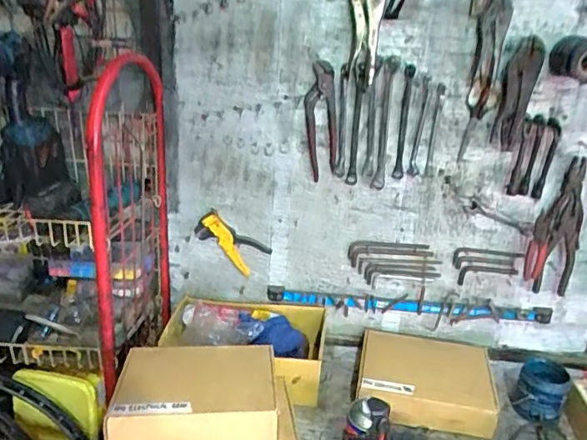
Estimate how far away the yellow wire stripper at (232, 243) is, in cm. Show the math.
Endpoints: (213, 209), (269, 254)
Physical size ≈ 16.3 cm
Size in the image = sqrt((269 - 213)^2 + (254 - 209)^2) = 72 px
Focal length ≈ 520 px
Depth = focal length * physical size / size in the image = 520 * 16.3 / 72 = 117.7 cm
